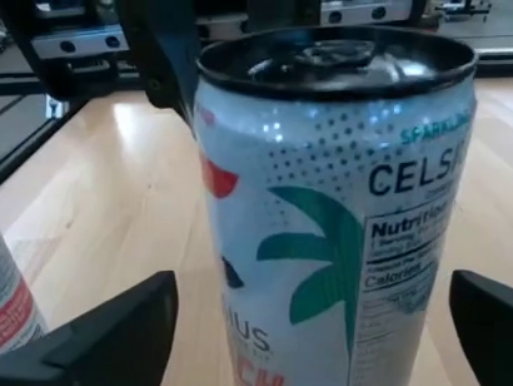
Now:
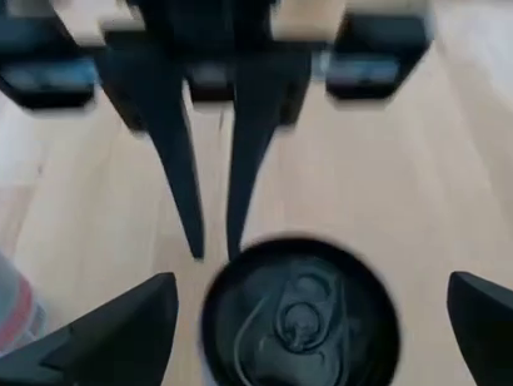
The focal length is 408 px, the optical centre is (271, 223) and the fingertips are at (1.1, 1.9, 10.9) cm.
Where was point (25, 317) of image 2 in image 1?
[23, 324]
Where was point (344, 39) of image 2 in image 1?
out of view
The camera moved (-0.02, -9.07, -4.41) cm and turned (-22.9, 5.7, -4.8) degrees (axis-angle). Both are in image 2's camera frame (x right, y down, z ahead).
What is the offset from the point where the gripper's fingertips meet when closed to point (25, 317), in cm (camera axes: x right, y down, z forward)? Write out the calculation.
Match in image 1: (23, 324)
Lens distortion: small
With the camera's turn undone = (23, 324) rotated by (22.9, -5.7, 4.8) degrees = (-35, 135)
Disparity in y = 135 − 317 = -182 px
Pixels from centre = 135 − 223 = -88 px
Depth = (focal length × move down − pixels from centre × move ahead) / disparity = (408 × (-9.07) − (-88) × (-4.41)) / (-182) = (-3700.56 − 388.08) / (-182) = -4088.64 / (-182) = 22.5 cm
Right of the camera ≈ -13.7 cm
Down from the camera ≈ 5.3 cm
Offset = (right, down, depth) − fingertips = (-13.7, 5.3, 22.5) − (1.1, 1.9, 10.9) = (-14.8, 3.4, 11.6) cm
Between the fingers? no
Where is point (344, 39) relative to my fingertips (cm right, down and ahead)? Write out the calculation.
Match in image 1: out of view, so can't triangulate
Depth by eye ≈ 16.6 cm
Right of the camera = (x − centre x) × depth / focal length = (344 − 271) × 16.6 / 408 = 3.0 cm
Down from the camera = (y − centre y) × depth / focal length = (39 − 223) × 16.6 / 408 = -7.5 cm
Offset = (right, down, depth) − fingertips = (3.0, -7.5, 16.6) − (1.1, 1.9, 10.9) = (1.9, -9.4, 5.7) cm
Between the fingers? no
